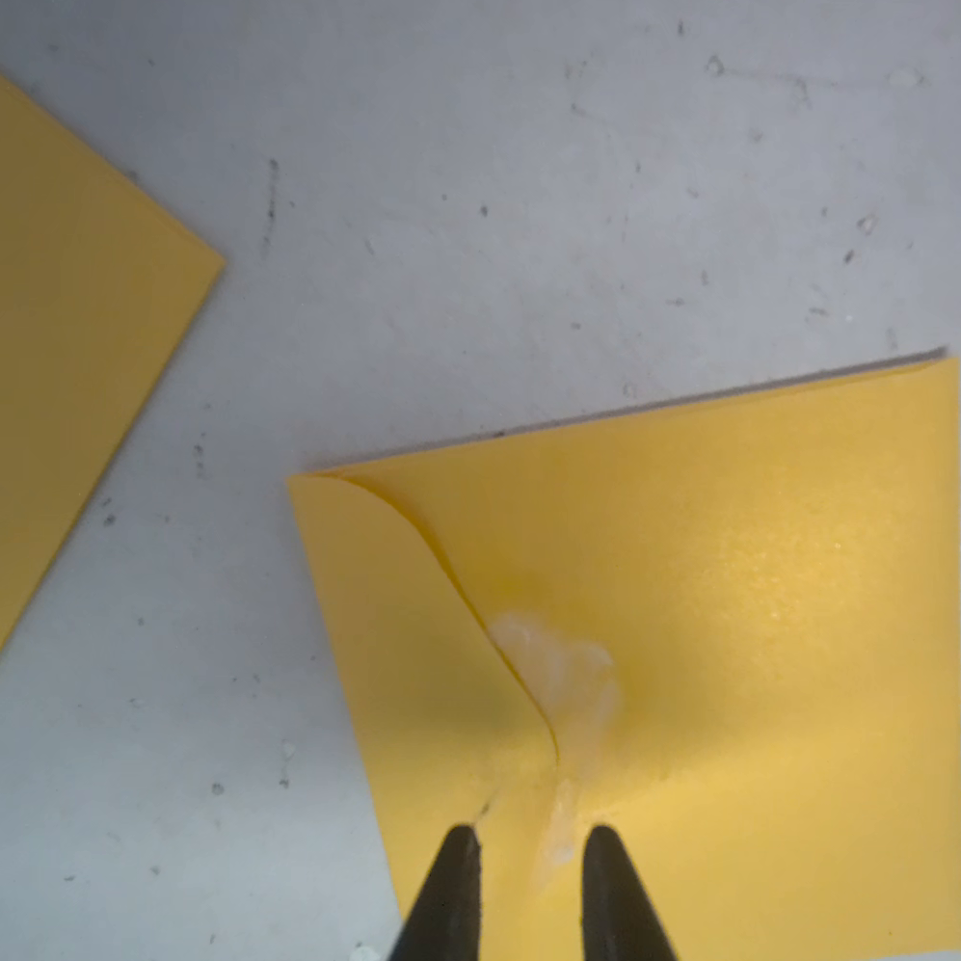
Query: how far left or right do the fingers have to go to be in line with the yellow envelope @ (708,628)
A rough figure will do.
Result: right 3 cm
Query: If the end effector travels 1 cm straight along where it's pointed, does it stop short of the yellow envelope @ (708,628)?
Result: yes
